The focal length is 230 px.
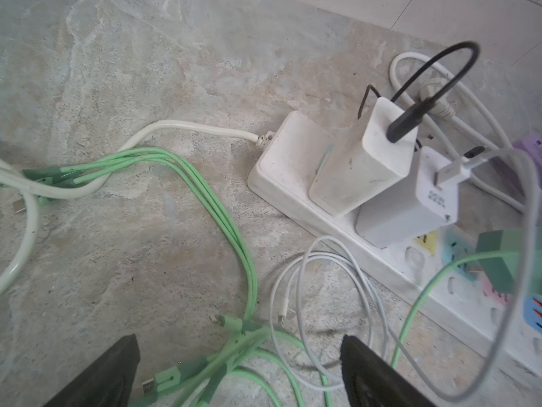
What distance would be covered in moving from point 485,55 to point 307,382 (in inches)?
26.58

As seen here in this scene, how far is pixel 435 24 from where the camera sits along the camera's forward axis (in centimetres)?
46.5

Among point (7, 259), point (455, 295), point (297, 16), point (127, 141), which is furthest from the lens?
point (297, 16)

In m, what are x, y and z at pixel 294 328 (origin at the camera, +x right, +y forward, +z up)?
(0.017, 0.171, -0.089)

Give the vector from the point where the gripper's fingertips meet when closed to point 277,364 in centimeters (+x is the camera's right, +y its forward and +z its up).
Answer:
(1.8, 6.7, -5.0)

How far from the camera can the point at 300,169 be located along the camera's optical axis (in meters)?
0.194

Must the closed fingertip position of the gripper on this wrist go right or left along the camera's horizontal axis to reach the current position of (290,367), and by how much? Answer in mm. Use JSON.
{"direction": "right", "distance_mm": 27}

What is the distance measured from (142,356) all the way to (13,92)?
21.3 cm

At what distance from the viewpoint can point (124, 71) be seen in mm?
200

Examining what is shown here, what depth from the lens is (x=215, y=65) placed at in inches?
9.66

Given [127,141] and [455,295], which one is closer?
[127,141]

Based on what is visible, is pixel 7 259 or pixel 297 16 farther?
pixel 297 16

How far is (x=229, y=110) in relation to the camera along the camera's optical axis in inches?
9.01

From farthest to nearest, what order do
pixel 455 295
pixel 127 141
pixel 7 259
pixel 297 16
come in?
pixel 297 16 → pixel 455 295 → pixel 127 141 → pixel 7 259

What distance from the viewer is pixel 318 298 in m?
0.188

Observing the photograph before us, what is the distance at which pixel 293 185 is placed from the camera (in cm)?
18.4

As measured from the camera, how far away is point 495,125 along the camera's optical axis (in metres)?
0.365

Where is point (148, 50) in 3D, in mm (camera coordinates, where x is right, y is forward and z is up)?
(-124, 220, 143)

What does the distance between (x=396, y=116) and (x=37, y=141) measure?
0.254 metres

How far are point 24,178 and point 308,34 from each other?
35.0 centimetres

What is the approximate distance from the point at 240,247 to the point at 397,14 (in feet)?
1.586

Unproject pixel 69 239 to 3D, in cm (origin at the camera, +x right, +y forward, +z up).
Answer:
(-13.6, 13.4, -2.3)

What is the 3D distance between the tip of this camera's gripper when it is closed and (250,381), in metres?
0.079

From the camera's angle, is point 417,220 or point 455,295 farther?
point 455,295

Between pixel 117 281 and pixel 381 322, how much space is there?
0.210 m

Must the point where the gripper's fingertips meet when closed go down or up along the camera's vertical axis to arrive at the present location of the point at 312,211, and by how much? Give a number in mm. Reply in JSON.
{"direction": "up", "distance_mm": 49}

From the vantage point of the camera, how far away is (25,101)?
15.7cm
